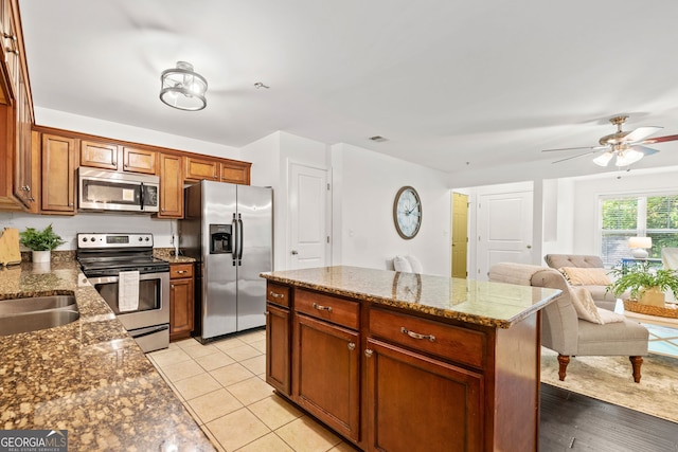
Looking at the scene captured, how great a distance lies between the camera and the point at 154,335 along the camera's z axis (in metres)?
3.19

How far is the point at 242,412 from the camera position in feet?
7.11

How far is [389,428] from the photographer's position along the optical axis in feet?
5.03

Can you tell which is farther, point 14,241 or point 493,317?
point 14,241

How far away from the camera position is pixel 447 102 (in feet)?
9.80

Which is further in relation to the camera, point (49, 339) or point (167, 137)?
point (167, 137)

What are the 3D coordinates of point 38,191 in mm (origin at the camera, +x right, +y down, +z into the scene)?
(-2772, -323, 2939)

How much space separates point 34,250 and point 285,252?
2370 mm

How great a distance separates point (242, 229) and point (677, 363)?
4.51m

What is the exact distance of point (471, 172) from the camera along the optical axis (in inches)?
242

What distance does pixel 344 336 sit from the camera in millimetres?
1748

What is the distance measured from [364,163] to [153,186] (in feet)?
9.02

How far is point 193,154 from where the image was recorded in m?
3.86

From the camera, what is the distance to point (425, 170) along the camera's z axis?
590cm

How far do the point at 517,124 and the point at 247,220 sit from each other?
10.7ft

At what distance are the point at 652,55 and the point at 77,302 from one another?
3.74 m

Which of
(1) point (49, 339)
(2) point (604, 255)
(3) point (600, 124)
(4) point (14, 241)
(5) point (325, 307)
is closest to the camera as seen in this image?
(1) point (49, 339)

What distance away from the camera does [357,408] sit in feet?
5.53

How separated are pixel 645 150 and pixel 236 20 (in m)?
4.33

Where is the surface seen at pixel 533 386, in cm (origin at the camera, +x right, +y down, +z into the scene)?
(96, 79, 157)

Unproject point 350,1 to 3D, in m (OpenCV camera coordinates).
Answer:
(0.06, -1.20, 1.70)

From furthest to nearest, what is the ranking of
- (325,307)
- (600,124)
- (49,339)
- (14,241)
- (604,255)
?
1. (604,255)
2. (600,124)
3. (14,241)
4. (325,307)
5. (49,339)

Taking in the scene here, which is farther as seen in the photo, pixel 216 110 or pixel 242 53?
pixel 216 110
